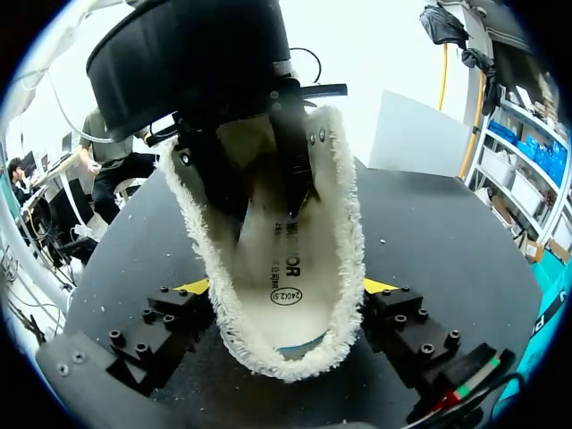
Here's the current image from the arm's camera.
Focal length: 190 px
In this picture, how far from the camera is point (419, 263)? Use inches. ~5.6 inches
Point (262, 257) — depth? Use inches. ~4.7 inches
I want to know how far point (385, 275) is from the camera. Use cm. ~13.3 centimeters
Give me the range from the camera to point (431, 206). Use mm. ~219 millimeters
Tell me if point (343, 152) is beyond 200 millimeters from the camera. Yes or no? no
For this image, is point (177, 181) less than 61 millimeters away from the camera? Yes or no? no
